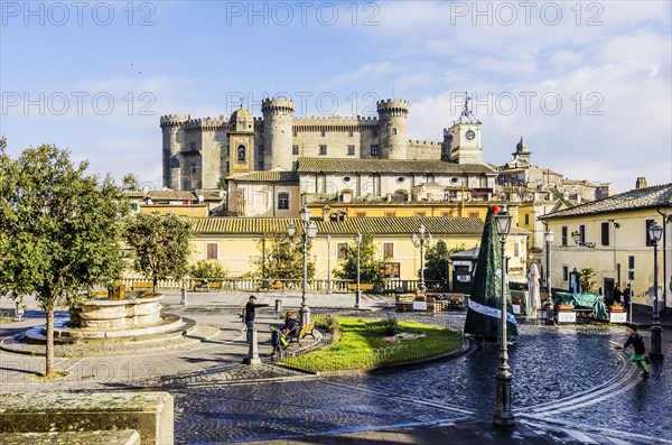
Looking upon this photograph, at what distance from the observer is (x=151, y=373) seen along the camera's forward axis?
14703 millimetres

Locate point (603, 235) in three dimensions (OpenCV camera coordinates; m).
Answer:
(15.13, 0.76, 33.66)

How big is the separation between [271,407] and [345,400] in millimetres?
1601

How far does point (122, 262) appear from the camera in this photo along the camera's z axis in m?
15.8

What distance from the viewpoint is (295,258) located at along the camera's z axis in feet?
136

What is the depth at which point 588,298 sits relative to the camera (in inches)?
1025

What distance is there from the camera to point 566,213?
37.8 metres

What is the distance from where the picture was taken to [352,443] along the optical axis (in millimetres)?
9742

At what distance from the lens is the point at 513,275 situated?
44344 mm

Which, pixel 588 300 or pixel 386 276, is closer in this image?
pixel 588 300

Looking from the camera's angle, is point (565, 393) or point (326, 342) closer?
point (565, 393)

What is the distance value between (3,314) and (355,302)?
16255mm

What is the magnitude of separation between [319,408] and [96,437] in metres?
7.27

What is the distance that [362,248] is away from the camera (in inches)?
1651

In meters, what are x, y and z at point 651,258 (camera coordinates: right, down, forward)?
(15.41, 1.75, 29.05)

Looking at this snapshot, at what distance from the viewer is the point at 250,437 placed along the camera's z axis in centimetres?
1009

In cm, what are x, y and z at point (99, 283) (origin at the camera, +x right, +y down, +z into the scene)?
(-599, 153, 1504)

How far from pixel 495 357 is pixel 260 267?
26437 millimetres

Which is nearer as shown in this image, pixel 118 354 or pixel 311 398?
pixel 311 398

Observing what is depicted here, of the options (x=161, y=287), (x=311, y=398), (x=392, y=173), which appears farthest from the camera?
(x=392, y=173)

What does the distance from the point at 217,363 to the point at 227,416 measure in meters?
4.75

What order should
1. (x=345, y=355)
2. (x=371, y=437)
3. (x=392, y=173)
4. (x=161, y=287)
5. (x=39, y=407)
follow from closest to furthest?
1. (x=39, y=407)
2. (x=371, y=437)
3. (x=345, y=355)
4. (x=161, y=287)
5. (x=392, y=173)

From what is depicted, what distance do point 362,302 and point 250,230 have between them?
13.8 meters
